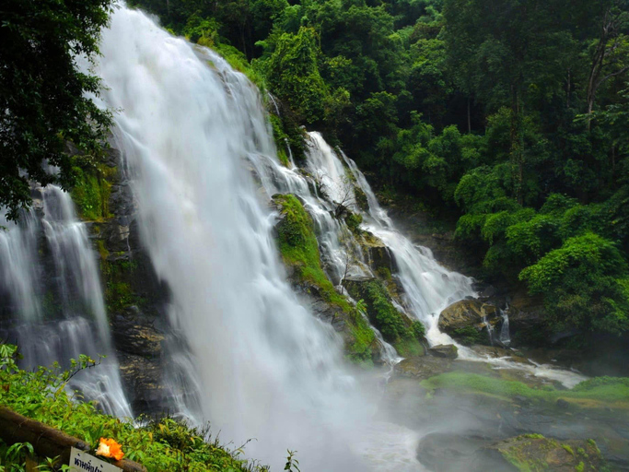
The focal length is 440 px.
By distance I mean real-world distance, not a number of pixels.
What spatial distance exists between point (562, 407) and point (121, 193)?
463 inches

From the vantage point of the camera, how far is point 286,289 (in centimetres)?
1310

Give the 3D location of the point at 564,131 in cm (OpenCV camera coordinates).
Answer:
(1060, -445, 1920)

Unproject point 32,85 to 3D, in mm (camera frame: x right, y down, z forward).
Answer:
(-3446, -1842, 5308)

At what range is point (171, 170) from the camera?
506 inches

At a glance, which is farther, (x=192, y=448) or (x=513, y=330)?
(x=513, y=330)

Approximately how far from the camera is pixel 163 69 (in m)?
16.2

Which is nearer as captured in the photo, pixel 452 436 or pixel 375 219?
pixel 452 436

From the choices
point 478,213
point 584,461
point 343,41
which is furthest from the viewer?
point 343,41

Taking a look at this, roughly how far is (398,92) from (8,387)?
27310mm

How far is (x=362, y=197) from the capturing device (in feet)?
72.3

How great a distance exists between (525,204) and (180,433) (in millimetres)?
18257

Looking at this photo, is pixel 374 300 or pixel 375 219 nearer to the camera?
pixel 374 300

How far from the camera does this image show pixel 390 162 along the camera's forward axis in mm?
24367

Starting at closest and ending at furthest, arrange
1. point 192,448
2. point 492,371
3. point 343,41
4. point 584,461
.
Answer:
point 192,448
point 584,461
point 492,371
point 343,41

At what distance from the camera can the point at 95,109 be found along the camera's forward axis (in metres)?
6.25

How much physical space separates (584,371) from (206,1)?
26.8m

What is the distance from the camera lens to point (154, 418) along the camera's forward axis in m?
8.64

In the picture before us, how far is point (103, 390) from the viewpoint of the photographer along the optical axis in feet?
27.0

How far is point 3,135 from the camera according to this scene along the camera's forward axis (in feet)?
17.8

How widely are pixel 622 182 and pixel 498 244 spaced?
5421 mm

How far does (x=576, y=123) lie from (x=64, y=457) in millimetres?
21211

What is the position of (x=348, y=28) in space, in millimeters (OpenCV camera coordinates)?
(2005, -12284, 26281)
